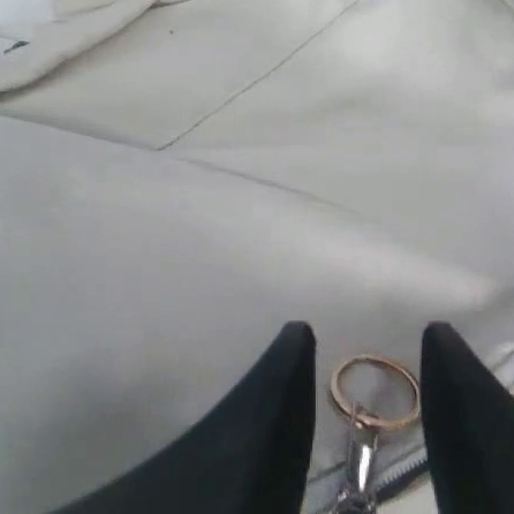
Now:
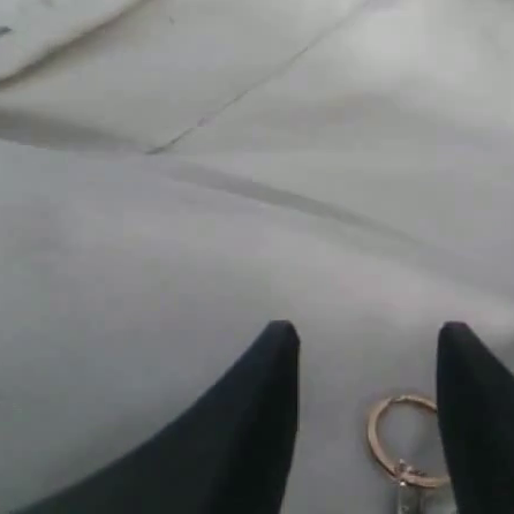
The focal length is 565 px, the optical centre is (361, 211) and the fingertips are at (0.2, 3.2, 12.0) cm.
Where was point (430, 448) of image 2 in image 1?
[388, 398]
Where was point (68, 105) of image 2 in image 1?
[80, 106]
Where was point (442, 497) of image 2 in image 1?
[397, 441]
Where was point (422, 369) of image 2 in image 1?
[391, 337]
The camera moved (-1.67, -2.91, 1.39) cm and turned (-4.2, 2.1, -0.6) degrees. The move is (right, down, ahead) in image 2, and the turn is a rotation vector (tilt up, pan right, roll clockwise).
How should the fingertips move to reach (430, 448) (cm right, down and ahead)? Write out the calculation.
In image 1: (388, 398)
Lens distortion: small
Without the rotation = (388, 398) rotated by (4.2, -2.1, 0.6) degrees = (365, 353)
Parallax in y = 353 − 448 = -95 px
Pixels from centre = 353 − 211 = 142 px
Depth = (focal length × move down − pixels from centre × move ahead) ÷ parallax = (565 × (-2.91) − 142 × 1.39) ÷ (-95) = (-1644.15 − 197.38) ÷ (-95) = -1841.53 ÷ (-95) = 19.4 cm
Right of the camera = (x − centre x) × depth ÷ focal length = (430 − 361) × 19.4 ÷ 565 = 2.4 cm
Down from the camera = (y − centre y) × depth ÷ focal length = (448 − 211) × 19.4 ÷ 565 = 8.1 cm
Offset = (right, down, depth) − fingertips = (2.4, 8.1, 19.4) − (0.2, 3.2, 12.0) = (2.2, 4.9, 7.4) cm
Would closing now pinch that exact spot? no
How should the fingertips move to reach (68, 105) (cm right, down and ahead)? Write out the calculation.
In image 1: (80, 106)
Lens distortion: small
Without the rotation = (80, 106) rotated by (4.2, -2.1, 0.6) degrees = (50, 57)
Parallax in y = 57 − 105 = -48 px
Pixels from centre = 57 − 211 = -154 px
Depth = (focal length × move down − pixels from centre × move ahead) ÷ parallax = (565 × (-2.91) − (-154) × 1.39) ÷ (-48) = (-1644.15 − (-214.06)) ÷ (-48) = -1430.09 ÷ (-48) = 29.8 cm
Right of the camera ≈ -15.2 cm
Down from the camera ≈ -5.5 cm
Offset = (right, down, depth) − fingertips = (-15.2, -5.5, 29.8) − (0.2, 3.2, 12.0) = (-15.4, -8.7, 17.8) cm
Would closing now pinch that exact spot? no
